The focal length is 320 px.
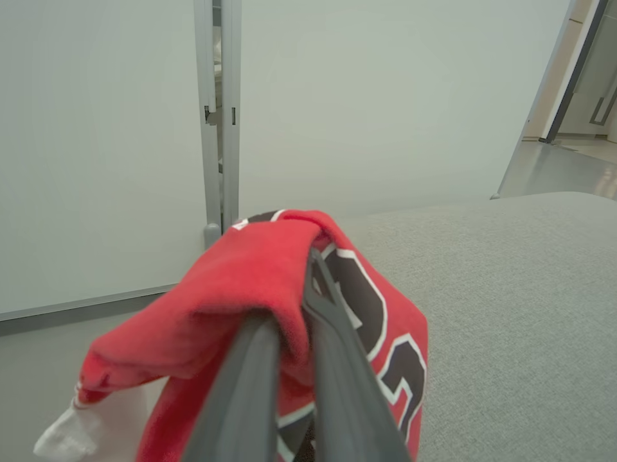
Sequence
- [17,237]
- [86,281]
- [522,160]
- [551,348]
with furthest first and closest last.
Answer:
[522,160] → [86,281] → [17,237] → [551,348]

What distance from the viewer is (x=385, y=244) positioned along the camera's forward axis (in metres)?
0.480

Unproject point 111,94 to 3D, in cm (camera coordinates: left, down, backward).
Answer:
(36.7, -25.8, -57.6)

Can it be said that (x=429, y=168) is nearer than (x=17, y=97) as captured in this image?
No

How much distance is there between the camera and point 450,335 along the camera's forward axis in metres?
0.309

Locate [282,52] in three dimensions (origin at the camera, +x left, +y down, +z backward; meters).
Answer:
(0.053, -0.364, -0.663)

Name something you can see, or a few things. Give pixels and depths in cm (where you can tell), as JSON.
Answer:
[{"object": "seat", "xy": [547, 308], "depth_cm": 35.8}, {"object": "jersey", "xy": [252, 282]}]

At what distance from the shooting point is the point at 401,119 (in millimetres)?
854

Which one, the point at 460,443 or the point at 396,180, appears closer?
the point at 460,443

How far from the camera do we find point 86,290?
0.705 metres

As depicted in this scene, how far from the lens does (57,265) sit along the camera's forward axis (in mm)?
655

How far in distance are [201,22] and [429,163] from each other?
69.0 cm

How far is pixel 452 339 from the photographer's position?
0.305 m

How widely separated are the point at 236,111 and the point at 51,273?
549 mm

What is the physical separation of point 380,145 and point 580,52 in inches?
131.73

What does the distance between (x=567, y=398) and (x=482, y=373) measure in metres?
0.066

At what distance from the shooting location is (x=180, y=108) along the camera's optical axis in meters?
0.637

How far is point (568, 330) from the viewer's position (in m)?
0.326
